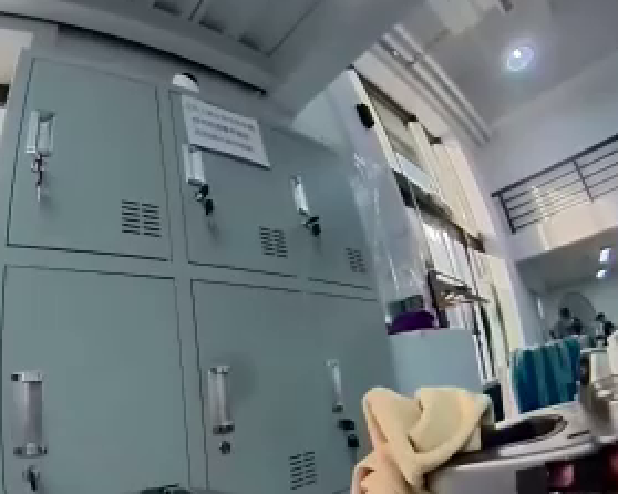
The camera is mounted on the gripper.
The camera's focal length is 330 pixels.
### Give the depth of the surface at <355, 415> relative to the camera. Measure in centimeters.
Approximately 70.7 centimeters

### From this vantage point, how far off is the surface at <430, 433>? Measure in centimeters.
Approximately 19.1 centimeters

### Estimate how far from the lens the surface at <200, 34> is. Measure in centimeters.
Approximately 155.7 centimeters

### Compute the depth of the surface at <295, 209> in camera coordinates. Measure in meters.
Approximately 0.820 meters

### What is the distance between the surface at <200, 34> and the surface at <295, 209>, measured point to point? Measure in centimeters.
Approximately 130.0 centimeters

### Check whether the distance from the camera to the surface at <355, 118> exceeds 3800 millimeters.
No

